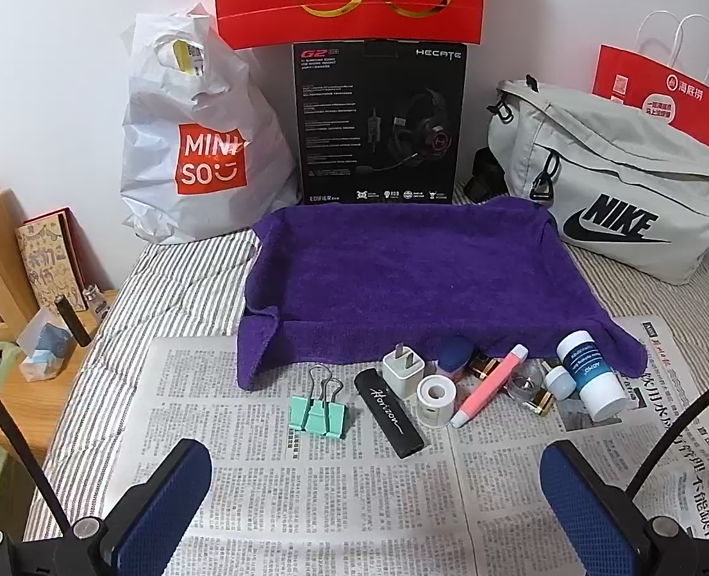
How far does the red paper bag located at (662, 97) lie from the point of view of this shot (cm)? The depth is 40.2 centimeters.
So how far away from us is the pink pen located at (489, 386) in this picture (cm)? The depth is 28.4 centimeters.
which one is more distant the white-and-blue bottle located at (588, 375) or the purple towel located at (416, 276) That would be the purple towel.
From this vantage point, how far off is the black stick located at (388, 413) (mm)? The camera is 281 millimeters from the black stick located at (388, 413).
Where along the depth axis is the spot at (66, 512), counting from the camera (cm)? Depth: 21.9 centimeters.
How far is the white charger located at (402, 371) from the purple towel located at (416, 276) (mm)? Roughly 148 millimeters in a straight line.
